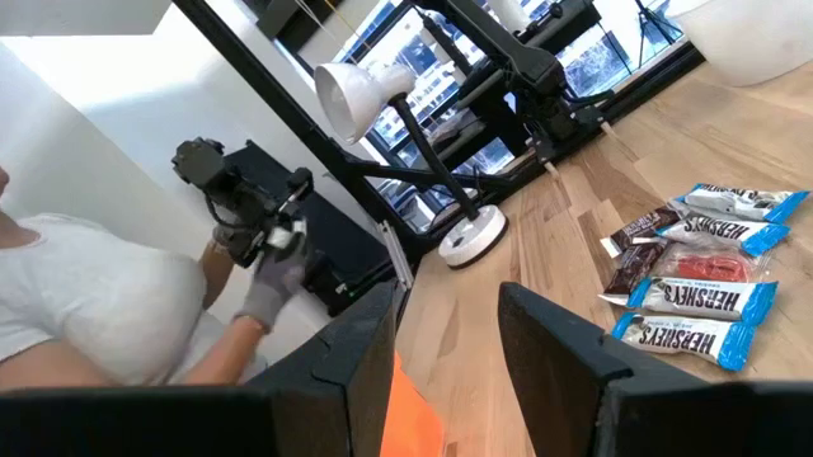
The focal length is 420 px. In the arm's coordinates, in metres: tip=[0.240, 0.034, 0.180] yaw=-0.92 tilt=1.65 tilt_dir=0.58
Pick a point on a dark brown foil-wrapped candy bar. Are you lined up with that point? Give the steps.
Dark brown foil-wrapped candy bar: at (665, 216)
Going straight down, the gripper lands: below the image
Error right in the image ≈ 0.145 m
Error up in the image ≈ 0.269 m
Image right, in the arm's axes = (cos(yaw), sin(yaw)) = (cos(-0.92), sin(-0.92)) = (0.606, -0.796)
Image up, in the arm's axes = (-sin(yaw), cos(yaw)) = (0.796, 0.606)
Move = error right × image right + error up × image up = 0.145 × (0.606, -0.796) + 0.269 × (0.796, 0.606) = (0.302, 0.048) m
Goal = tip + move = (0.240, 0.034) + (0.302, 0.048) = (0.542, 0.082) m
Length of the move = √(0.302² + 0.048²) = 0.306 m
Lined up (within 0.02 m)? 0.306 ≥ 0.02, so no
